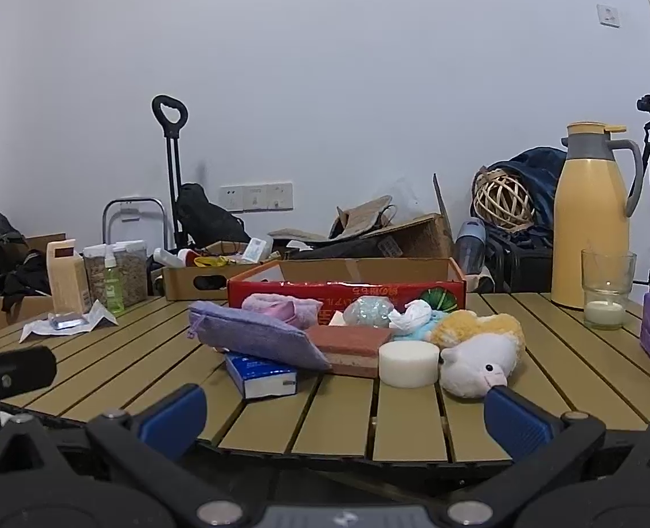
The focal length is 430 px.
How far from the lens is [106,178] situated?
147.4 cm

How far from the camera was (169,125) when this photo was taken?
1144 millimetres

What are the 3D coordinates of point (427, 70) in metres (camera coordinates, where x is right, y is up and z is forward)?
(0.324, 0.630, 1.255)

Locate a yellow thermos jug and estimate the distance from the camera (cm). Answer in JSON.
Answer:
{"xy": [592, 217], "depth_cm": 57.2}

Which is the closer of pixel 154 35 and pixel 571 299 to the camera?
pixel 571 299

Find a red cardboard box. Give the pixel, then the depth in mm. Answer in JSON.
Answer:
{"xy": [345, 289], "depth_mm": 553}

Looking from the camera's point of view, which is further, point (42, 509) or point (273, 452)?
point (273, 452)

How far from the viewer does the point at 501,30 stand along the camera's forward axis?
1.19m

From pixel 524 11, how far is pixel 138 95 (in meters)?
1.41

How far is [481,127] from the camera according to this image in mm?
1252

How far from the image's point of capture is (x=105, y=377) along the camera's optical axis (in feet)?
1.42

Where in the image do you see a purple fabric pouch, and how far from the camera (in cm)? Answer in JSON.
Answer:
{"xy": [254, 335], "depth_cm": 38.8}

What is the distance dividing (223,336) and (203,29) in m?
1.36

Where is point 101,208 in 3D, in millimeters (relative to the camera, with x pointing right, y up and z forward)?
(-873, 223, 1495)

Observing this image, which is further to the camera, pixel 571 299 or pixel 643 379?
pixel 571 299

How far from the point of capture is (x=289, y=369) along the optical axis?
38.5 centimetres

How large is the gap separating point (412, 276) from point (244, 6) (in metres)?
1.19

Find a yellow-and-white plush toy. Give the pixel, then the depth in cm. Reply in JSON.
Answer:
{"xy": [480, 352], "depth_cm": 35.4}

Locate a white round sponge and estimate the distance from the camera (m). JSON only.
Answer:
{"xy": [408, 363], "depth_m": 0.391}

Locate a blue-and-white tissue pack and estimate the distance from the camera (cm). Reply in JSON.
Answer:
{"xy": [260, 377], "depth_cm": 37.3}

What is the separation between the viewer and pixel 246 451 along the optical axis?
0.962ft

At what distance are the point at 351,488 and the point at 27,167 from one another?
1922 millimetres

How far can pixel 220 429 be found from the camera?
321 millimetres
